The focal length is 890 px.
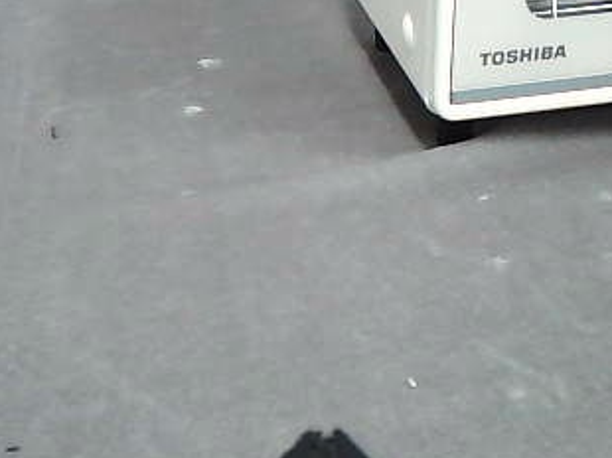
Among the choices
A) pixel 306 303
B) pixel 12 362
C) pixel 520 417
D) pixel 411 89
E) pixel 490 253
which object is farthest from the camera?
pixel 411 89

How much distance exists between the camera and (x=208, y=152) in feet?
1.52

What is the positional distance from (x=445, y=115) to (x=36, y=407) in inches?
9.09

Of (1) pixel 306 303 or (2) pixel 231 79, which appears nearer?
(1) pixel 306 303

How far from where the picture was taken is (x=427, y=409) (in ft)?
0.97

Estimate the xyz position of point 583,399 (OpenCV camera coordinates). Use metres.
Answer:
(0.092, 0.057, 0.294)

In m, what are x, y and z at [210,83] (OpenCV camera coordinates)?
(-0.057, -0.086, 0.541)

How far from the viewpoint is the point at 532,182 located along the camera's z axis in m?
0.42

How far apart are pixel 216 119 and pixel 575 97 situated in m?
0.19

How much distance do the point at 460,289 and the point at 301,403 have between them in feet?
0.29

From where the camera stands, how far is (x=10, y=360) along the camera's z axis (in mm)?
329

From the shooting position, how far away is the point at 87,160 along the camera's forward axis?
0.46 m

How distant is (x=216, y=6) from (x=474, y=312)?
0.39 meters

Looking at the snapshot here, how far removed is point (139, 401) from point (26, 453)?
3.9cm

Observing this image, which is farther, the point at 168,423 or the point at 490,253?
the point at 490,253

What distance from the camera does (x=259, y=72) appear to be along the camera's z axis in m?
0.55

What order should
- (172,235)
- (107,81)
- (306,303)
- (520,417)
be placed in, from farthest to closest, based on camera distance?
(107,81) → (172,235) → (306,303) → (520,417)

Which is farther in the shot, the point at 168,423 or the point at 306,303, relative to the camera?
the point at 306,303

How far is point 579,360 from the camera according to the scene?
0.31 metres

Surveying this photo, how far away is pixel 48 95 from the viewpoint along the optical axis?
537mm

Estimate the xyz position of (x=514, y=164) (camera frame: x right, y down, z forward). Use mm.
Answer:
(101, -31, 436)

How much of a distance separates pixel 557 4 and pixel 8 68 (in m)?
0.34

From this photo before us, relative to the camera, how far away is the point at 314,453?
4.66 inches
